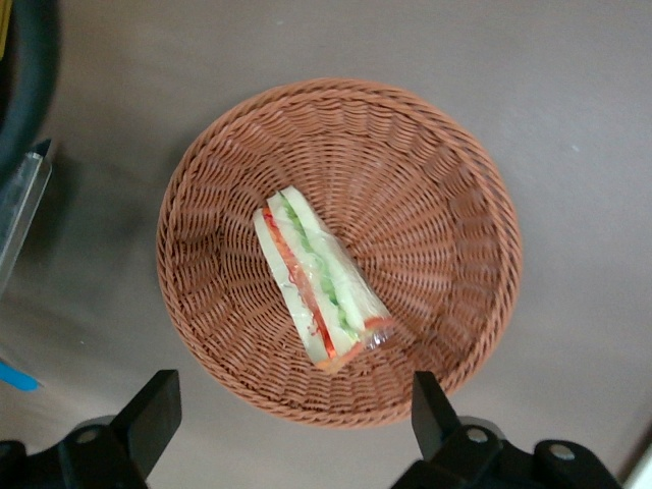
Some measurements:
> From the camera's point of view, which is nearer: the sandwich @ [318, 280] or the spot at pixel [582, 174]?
sandwich @ [318, 280]
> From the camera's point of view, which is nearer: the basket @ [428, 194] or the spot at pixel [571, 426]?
basket @ [428, 194]
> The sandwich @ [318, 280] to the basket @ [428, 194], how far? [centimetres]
12.9
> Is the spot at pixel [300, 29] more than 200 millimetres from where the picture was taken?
Yes.
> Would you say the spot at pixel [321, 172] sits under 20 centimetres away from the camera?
No.
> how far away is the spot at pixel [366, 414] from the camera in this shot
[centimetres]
34.8
